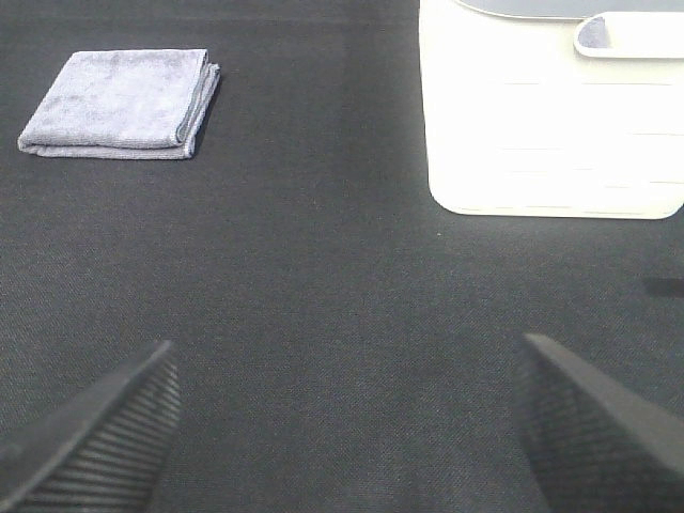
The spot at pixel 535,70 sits 35.0 centimeters from the camera.
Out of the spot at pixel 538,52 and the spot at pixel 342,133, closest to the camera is the spot at pixel 538,52.
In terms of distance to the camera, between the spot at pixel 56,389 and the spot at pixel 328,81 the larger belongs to the spot at pixel 328,81.
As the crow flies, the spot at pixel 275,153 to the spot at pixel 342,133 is 7.3 centimeters.
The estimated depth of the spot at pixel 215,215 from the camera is 47.9 centimeters.
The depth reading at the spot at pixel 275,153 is 52.9 centimeters.
